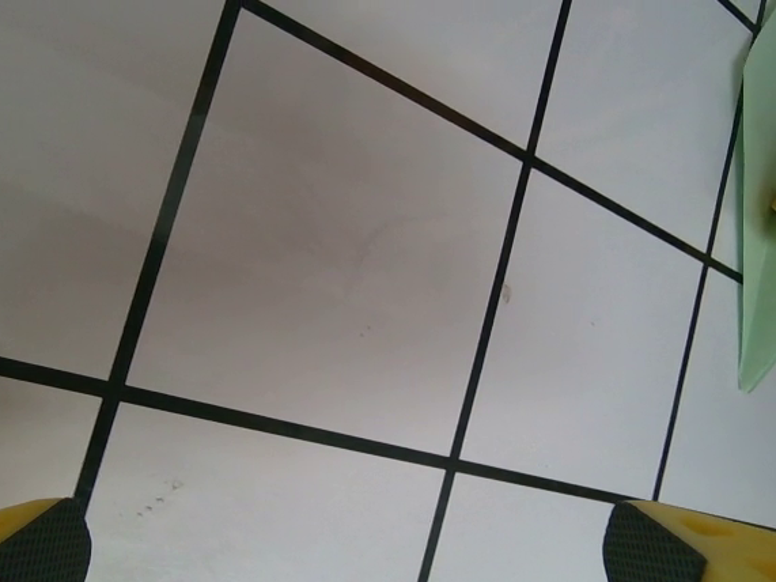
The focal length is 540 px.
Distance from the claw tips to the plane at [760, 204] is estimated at 0.240 metres.
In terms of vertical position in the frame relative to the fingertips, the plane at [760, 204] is further up.
